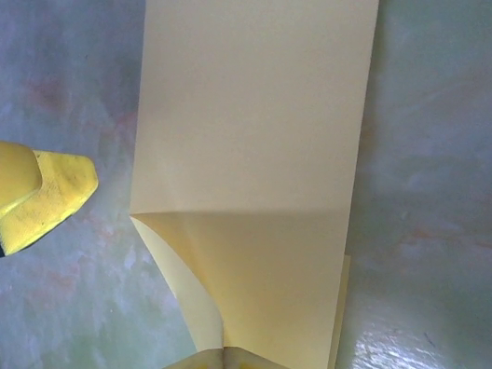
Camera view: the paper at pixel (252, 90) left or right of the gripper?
Right, as far as I can tell.

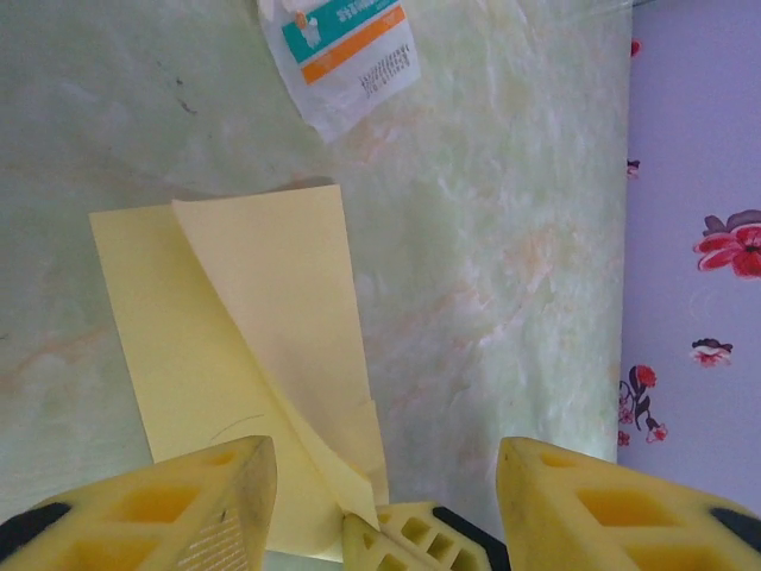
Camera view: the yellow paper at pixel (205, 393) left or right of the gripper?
Left, as far as I can tell.

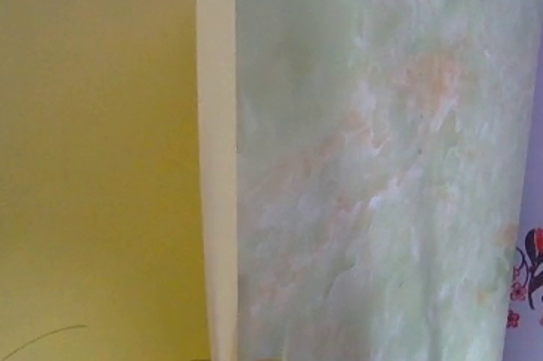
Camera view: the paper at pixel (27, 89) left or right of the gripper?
Left, as far as I can tell.

